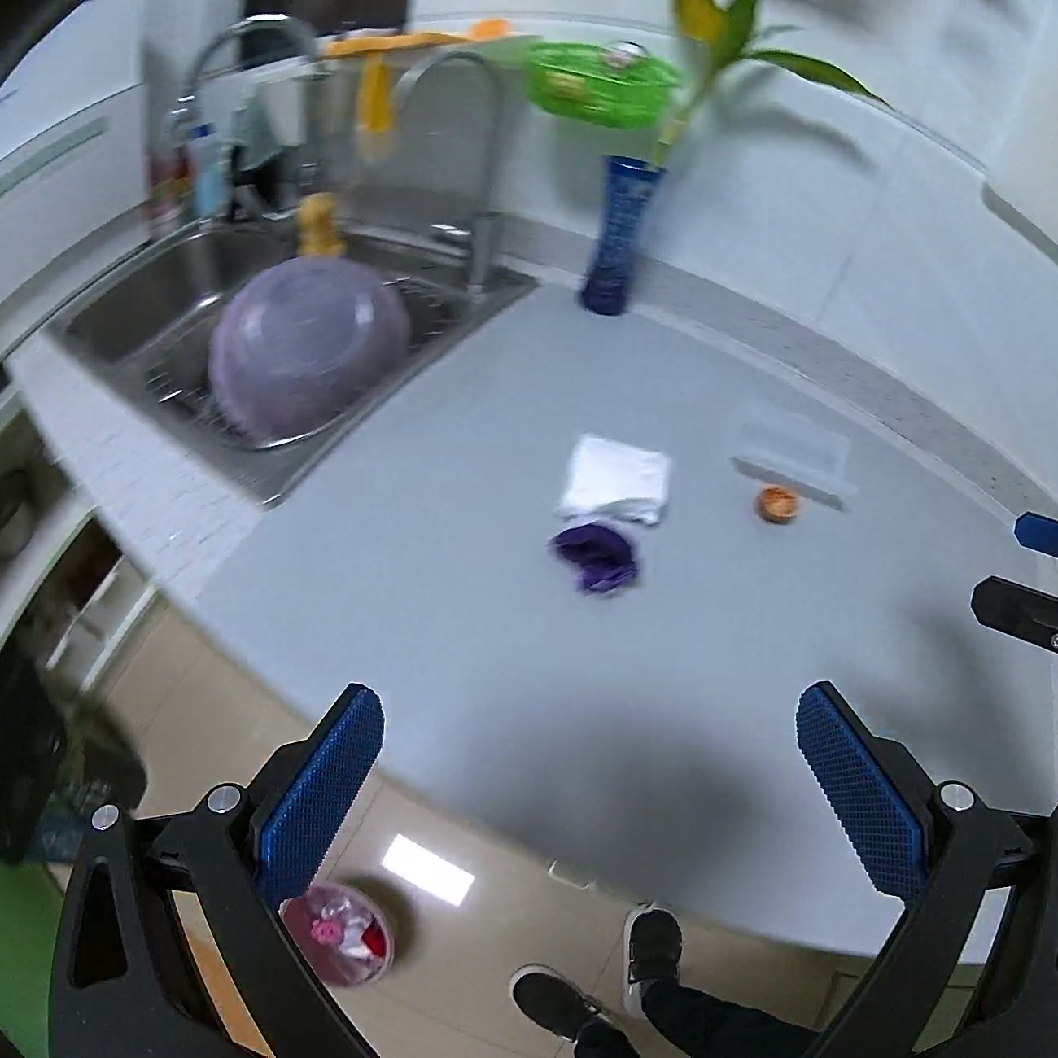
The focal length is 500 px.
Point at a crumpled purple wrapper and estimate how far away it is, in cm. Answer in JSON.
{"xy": [596, 556], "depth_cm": 30.0}
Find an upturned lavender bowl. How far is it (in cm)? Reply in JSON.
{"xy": [309, 349], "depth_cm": 35.5}
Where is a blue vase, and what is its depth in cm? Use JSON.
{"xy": [615, 236], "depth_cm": 43.2}
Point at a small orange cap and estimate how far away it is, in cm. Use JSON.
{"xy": [779, 506], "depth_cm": 37.3}
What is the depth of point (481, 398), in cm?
39.1
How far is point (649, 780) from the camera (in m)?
0.252
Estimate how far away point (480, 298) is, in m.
0.488
